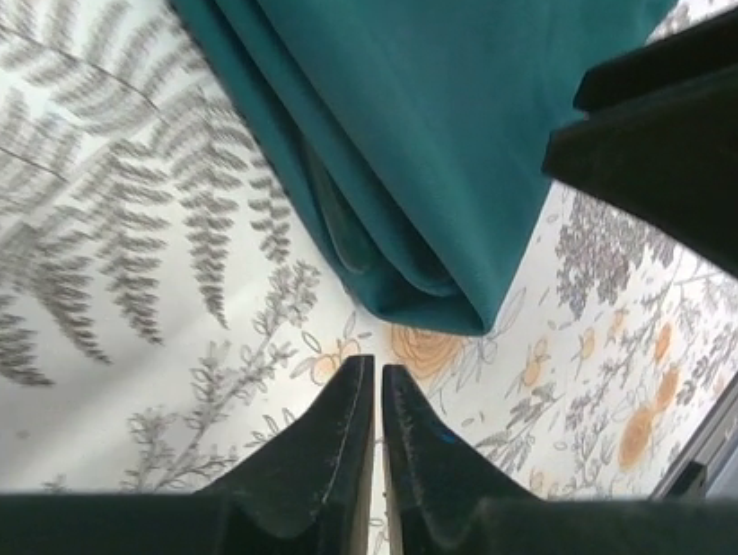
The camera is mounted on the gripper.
Operator: Would you say pixel (677, 106) or pixel (430, 485) is farther from the camera?
A: pixel (677, 106)
B: pixel (430, 485)
Robot: A: pixel (677, 106)
Operator: How far off is pixel (483, 212) from whoever took this picture?
A: 313 mm
B: 526 mm
C: 883 mm
D: 187 mm
Robot: D: 187 mm
Operator: camera to pixel (315, 313) distance pls
A: 428 mm
B: 197 mm
Robot: B: 197 mm
Operator: From the camera, how far is pixel (379, 203)?
A: 97 mm
B: 175 mm
C: 54 mm
Robot: B: 175 mm
